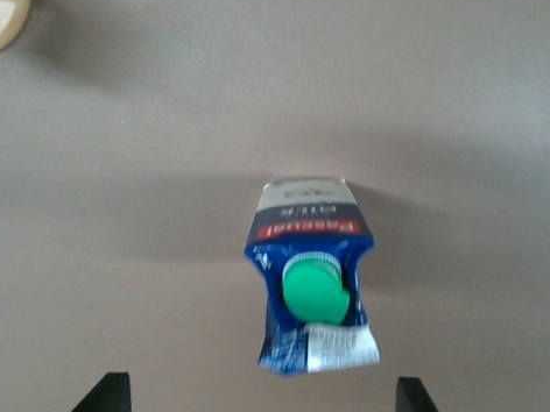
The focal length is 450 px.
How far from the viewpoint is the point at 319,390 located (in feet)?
1.525

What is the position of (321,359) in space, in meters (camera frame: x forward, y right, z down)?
(0.229, 0.024, 0.079)

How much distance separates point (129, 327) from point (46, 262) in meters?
0.103

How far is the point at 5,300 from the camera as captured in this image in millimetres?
455

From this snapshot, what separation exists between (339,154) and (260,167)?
0.239 ft

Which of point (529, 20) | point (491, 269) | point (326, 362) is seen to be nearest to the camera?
point (326, 362)

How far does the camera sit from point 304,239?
23.6cm

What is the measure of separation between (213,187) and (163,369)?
0.201m

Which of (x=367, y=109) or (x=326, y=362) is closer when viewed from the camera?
(x=326, y=362)

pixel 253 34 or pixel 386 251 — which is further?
pixel 386 251

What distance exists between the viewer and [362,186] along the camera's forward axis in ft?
1.365

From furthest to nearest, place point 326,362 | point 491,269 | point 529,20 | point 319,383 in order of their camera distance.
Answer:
point 319,383 > point 491,269 > point 529,20 > point 326,362

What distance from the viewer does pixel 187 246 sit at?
435 mm

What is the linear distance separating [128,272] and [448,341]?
32.8 cm

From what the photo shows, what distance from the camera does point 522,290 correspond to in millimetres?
432

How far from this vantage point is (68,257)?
44.3 centimetres

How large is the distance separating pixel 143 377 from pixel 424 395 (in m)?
0.404

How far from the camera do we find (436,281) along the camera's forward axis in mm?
433

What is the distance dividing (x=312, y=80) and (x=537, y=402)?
408 millimetres

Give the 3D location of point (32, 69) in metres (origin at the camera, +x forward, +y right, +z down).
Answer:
(0.405, -0.211, -0.118)

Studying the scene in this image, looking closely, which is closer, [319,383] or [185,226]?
[185,226]

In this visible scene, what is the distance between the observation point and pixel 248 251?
0.240 m

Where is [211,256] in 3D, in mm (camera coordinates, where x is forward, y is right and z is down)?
(437, -61, 49)
